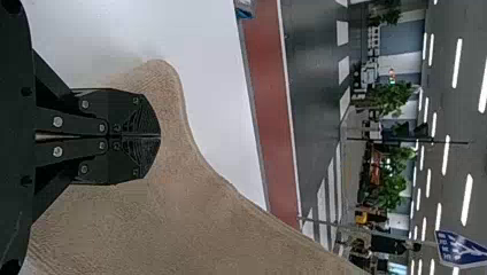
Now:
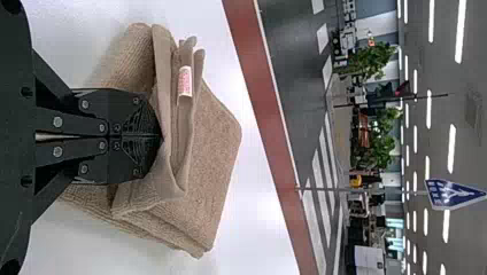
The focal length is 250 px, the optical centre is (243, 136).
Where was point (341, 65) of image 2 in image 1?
[359, 98]
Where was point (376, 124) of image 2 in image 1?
[388, 161]
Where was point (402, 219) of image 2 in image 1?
[406, 266]
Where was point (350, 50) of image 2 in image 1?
[370, 85]
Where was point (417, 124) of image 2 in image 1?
[432, 168]
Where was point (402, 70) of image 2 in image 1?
[421, 111]
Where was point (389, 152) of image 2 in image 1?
[400, 193]
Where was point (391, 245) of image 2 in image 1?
out of view
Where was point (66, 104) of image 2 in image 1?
on the gripper
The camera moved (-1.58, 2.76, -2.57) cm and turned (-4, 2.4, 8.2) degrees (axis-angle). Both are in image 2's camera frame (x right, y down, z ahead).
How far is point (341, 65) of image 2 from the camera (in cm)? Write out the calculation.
Match in image 1: (359, 98)
Lens distortion: small
With the camera's turn undone = (359, 98) rotated by (4, -2.4, -8.2) degrees = (340, 65)
Shift in x = 340 - 341 = -1 px, too small to triangulate
Depth by eye ~ 772.1 cm
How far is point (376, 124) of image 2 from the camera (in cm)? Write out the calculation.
Match in image 1: (388, 161)
Lens distortion: small
With the camera's turn undone = (388, 161) rotated by (4, -2.4, -8.2) degrees = (375, 124)
Shift in x = 375 - 376 = -1 px, too small to triangulate
Depth by eye ~ 773.7 cm
